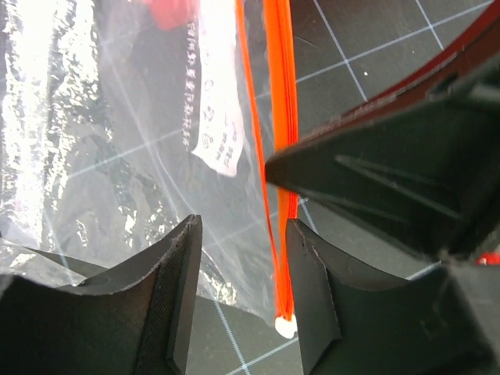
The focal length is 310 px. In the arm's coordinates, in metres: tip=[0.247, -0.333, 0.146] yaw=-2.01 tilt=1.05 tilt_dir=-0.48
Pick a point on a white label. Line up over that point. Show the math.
White label: pixel (221, 136)
Spot straight below the gripper: (233, 234)
Gap right in the picture ~ -0.013 m
Gap up in the picture ~ 0.090 m
Picture right, in the arm's axes = (cos(yaw), sin(yaw)) = (cos(-2.01), sin(-2.01)) = (-0.425, -0.905)
Picture up, in the arm's axes = (-sin(yaw), cos(yaw)) = (0.905, -0.425)
Move = gap right * picture right + gap up * picture up = -0.013 * (-0.425, -0.905) + 0.090 * (0.905, -0.425) = (0.087, -0.026) m
Target = tip + move = (0.247, -0.333) + (0.087, -0.026) = (0.334, -0.359) m
Length of the move = sqrt(0.087**2 + (-0.026)**2) = 0.091 m
Lined up before moving (within 0.02 m)? 0.091 >= 0.02, so no
